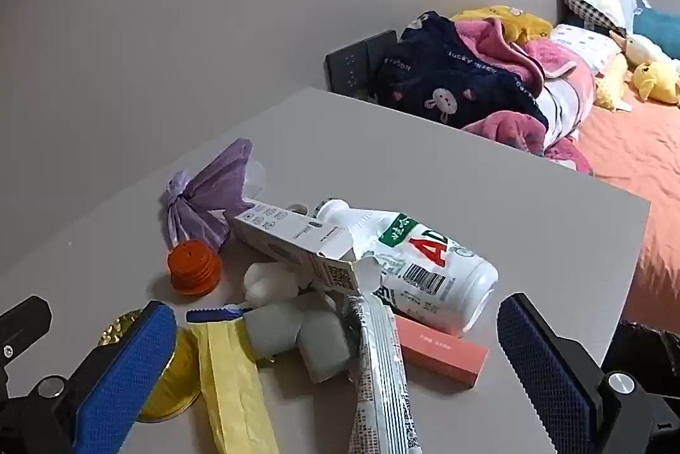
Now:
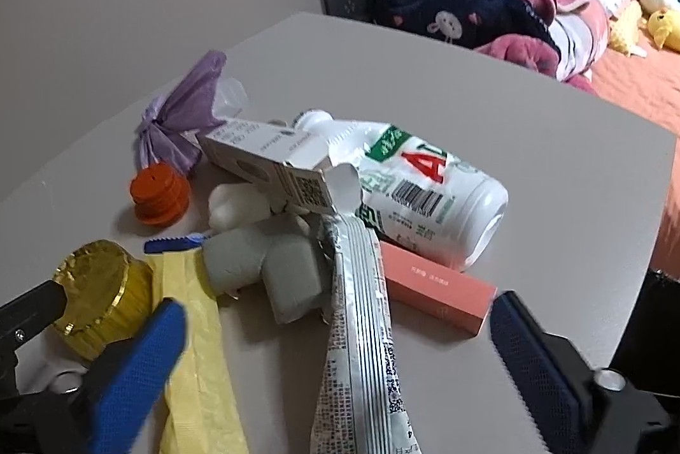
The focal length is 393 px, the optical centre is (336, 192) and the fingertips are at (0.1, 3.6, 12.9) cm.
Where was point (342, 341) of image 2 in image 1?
[369, 395]
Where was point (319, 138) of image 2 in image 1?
[345, 231]
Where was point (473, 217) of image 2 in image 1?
[470, 294]
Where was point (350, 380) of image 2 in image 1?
[377, 425]
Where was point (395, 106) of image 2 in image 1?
[399, 190]
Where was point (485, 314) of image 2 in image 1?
[480, 369]
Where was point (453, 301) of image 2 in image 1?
[454, 361]
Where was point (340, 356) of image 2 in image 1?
[368, 407]
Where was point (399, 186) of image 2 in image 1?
[409, 269]
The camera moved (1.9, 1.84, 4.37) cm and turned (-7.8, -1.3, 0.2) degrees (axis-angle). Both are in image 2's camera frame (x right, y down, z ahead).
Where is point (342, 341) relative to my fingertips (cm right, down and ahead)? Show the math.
Same point in image 1: (369, 395)
Lens distortion: too large to triangulate
Estimated depth ≈ 14.9 cm
Right of the camera ≈ 0.2 cm
Down from the camera ≈ 5.9 cm
From the fingertips = (right, down, depth) - fingertips = (0.2, 5.9, 14.9) - (0.1, 3.6, 12.9) = (0.1, 2.3, 2.0) cm
Between the fingers? no
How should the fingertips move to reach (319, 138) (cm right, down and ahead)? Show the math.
Same point in image 1: (345, 231)
Lens distortion: small
Without the rotation = (345, 231) rotated by (7.8, 1.3, -0.2) degrees = (354, 177)
Parallax in y = 177 - 138 = 39 px
Pixels from centre = 177 - 192 = -15 px
Depth = (focal length * move down - pixels from centre * move ahead) / parallax = (393 * 1.84 - (-15) * 4.37) / 39 = (723.12 - (-65.55)) / 39 = 788.67 / 39 = 20.2 cm
Right of the camera = (x - centre x) * depth / focal length = (319 - 336) * 20.2 / 393 = -0.9 cm
Down from the camera = (y - centre y) * depth / focal length = (138 - 192) * 20.2 / 393 = -2.8 cm
From the fingertips = (right, down, depth) - fingertips = (-0.9, -2.8, 20.2) - (0.1, 3.6, 12.9) = (-1.0, -6.4, 7.3) cm
Between the fingers? no
